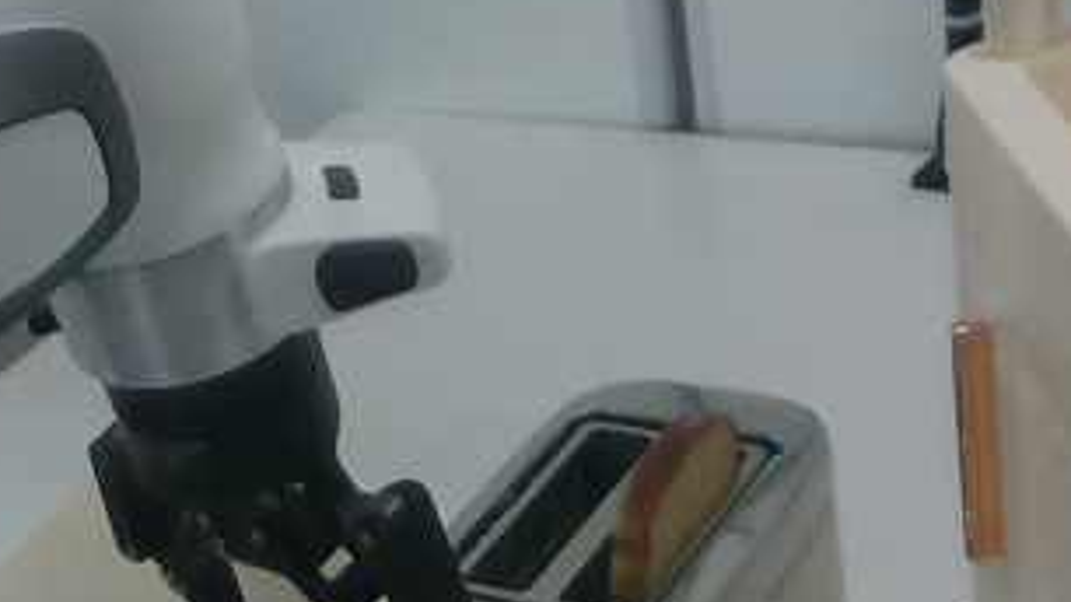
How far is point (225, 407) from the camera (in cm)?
68.7
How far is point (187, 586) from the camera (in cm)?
81.2
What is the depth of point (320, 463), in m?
0.717
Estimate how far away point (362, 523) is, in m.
0.705
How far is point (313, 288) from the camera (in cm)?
66.7
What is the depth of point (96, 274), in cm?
65.1
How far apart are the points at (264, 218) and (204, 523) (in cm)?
13.6
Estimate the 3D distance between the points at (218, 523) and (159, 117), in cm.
18.2
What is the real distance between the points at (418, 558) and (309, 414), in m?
0.062
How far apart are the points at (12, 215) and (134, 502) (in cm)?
22.7
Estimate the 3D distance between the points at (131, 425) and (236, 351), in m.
0.057
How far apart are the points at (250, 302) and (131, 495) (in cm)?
14.9
